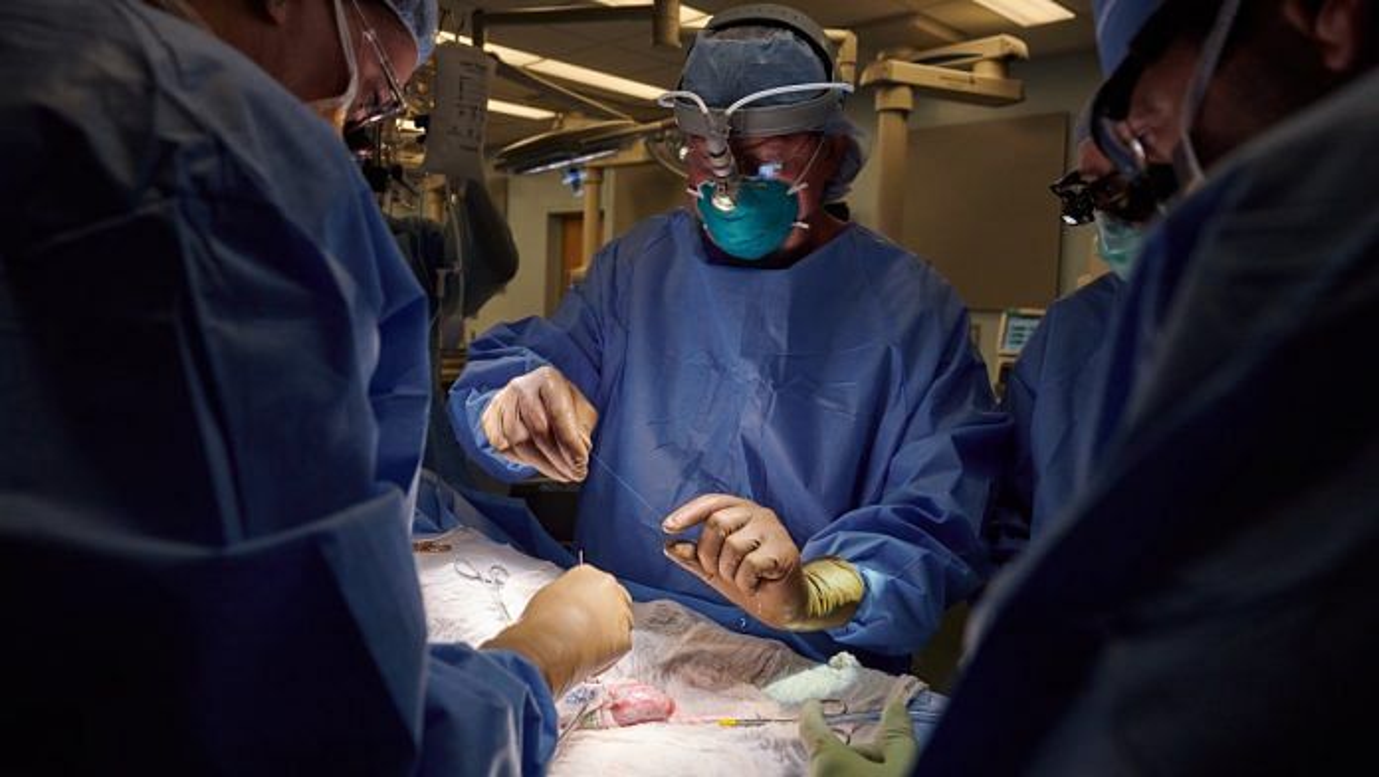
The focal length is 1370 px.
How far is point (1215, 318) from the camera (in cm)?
71.7
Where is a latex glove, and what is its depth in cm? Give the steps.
Position in the image: (761, 565)
Edge pixels: (670, 514), (850, 615)
Apparent size = √((850 - 670)² + (615 - 514)²) = 206 px
Actual size ≈ 20.6 cm
Distance = focal length · actual size / apparent size = 1370 · 20.6 / 206 = 137.0 cm
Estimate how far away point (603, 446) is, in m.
1.686
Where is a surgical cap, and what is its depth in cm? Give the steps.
Position in the image: (761, 72)
Edge pixels: (700, 32), (864, 153)
Apparent size = √((864 - 700)² + (153 - 32)²) = 204 px
Actual size ≈ 23.3 cm
Distance = focal length · actual size / apparent size = 1370 · 23.3 / 204 = 156.5 cm
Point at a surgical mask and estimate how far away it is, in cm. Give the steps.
Position in the image: (753, 213)
Edge pixels: (710, 232), (807, 185)
Apparent size = √((807 - 710)² + (232 - 185)²) = 108 px
Actual size ≈ 12.7 cm
Distance = focal length · actual size / apparent size = 1370 · 12.7 / 108 = 161.1 cm
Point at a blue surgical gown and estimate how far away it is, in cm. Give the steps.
Position in the image: (771, 417)
Edge pixels: (502, 326), (985, 492)
Apparent size = √((985 - 502)² + (492 - 326)²) = 511 px
Actual size ≈ 59.6 cm
Distance = focal length · actual size / apparent size = 1370 · 59.6 / 511 = 159.8 cm
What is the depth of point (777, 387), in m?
1.593
